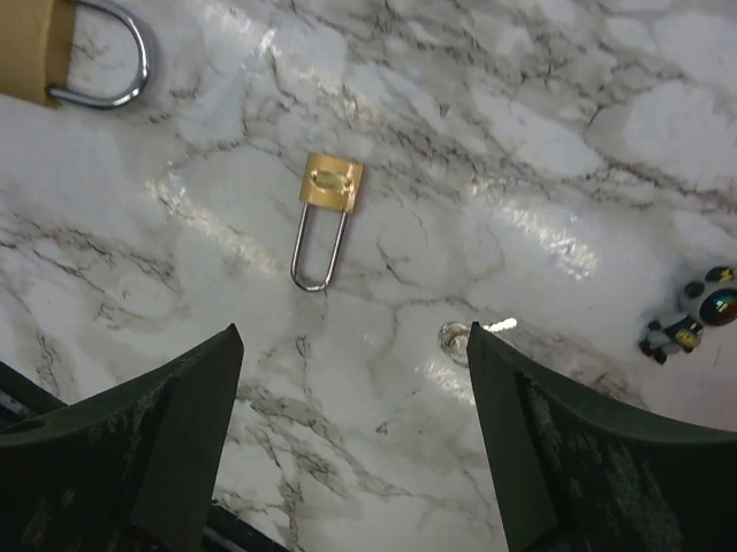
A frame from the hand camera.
<question>Is the target, the smaller brass padlock at (331, 183), left or right of where the fingers are?</question>
<answer>Left</answer>
<question>Is the target, the large brass padlock at (37, 28), left or right of where the fingers are?</question>
<answer>Left</answer>
<question>Depth of the large brass padlock at (37, 28) from the viewer? A rough figure will do.</question>
<answer>0.22 m</answer>
<question>how far in front of the tool tip is the smaller brass padlock at (331, 183), along the approach
A rough figure will do.</question>
<answer>0.11 m</answer>
